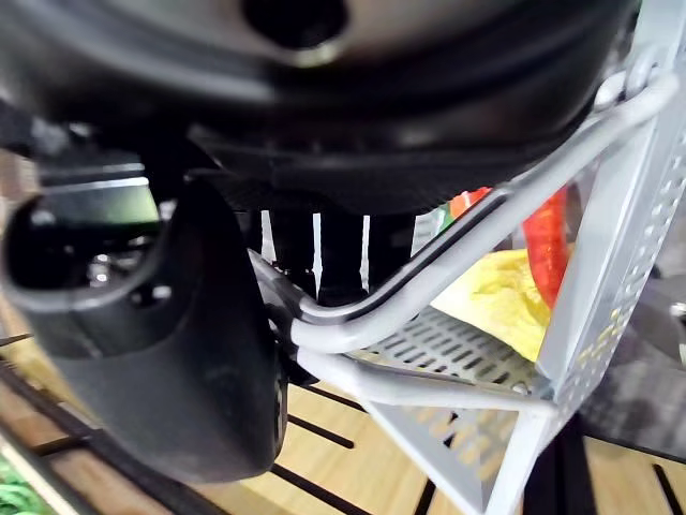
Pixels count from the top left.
(1) Estimate depth: pixel (x=384, y=177). Measure in cm.
Solution: 5.4
(2) What's the z-distance of pixel (x=601, y=141) from the camera? Measure in cm.
Solution: 10.3
(3) Pixel (x=638, y=244) — depth? Measure in cm.
Solution: 15.6
